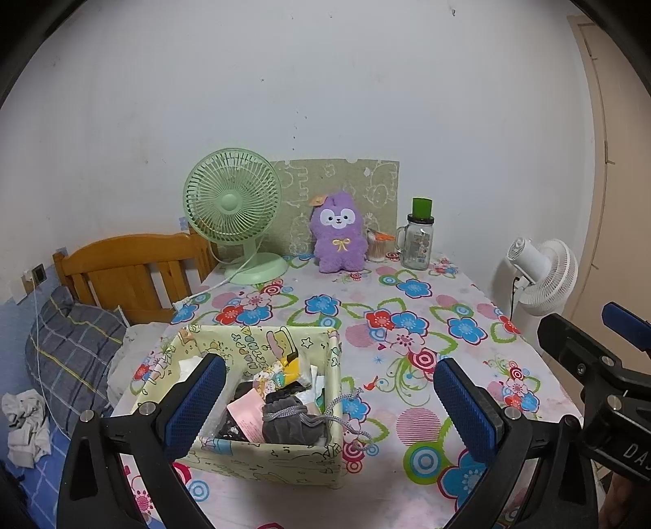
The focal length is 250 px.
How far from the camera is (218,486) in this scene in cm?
18.3

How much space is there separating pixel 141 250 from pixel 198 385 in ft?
2.811

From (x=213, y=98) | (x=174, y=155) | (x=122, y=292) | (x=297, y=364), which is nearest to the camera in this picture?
(x=297, y=364)

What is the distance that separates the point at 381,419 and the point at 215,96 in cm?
85.0

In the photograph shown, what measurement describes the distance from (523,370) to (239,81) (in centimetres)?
94.7

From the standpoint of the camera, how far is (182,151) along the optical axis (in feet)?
1.924

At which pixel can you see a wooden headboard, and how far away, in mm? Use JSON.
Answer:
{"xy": [130, 265], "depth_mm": 700}

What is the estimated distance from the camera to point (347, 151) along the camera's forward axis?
63.3 cm

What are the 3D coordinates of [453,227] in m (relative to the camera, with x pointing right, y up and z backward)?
(0.417, 0.191, -0.743)

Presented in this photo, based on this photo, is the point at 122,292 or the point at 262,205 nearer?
the point at 262,205

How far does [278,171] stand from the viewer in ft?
2.136

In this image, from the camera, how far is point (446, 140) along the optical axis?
0.612 metres

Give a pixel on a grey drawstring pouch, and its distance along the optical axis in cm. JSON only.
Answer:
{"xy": [291, 421], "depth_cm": 20.1}

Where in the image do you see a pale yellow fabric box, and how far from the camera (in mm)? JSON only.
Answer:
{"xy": [252, 457], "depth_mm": 155}

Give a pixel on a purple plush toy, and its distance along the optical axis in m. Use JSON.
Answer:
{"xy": [337, 232], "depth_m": 0.621}

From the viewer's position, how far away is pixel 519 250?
2.079 ft

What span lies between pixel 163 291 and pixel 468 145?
3.831 ft

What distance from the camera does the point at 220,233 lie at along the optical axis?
19.58 inches

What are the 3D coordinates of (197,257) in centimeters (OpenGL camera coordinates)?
(-40.7, 8.4, -70.7)

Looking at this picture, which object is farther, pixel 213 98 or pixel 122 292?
pixel 122 292

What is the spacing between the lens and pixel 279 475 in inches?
6.87

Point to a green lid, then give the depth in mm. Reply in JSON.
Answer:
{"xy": [422, 207], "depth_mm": 581}

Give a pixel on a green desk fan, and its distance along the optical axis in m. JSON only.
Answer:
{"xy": [234, 207], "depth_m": 0.467}
